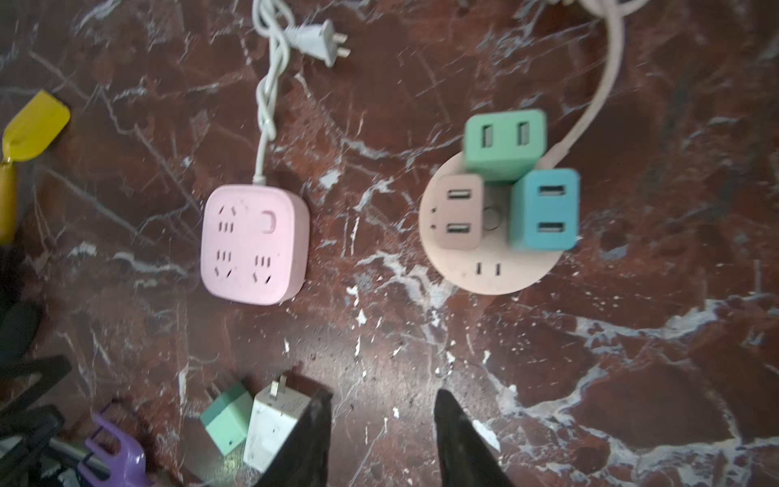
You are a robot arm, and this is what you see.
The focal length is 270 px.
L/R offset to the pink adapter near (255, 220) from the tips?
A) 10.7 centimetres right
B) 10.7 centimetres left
B

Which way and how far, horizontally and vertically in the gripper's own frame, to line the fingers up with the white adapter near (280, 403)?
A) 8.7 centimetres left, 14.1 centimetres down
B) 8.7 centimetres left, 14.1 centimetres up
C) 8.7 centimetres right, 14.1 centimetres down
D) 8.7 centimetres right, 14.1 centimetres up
A

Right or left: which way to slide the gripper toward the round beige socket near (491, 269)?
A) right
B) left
A

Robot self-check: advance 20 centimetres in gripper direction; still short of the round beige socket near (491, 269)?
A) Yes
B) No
B

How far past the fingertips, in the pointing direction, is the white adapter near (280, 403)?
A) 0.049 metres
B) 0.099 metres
B

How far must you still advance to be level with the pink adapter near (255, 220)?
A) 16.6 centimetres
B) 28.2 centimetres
A

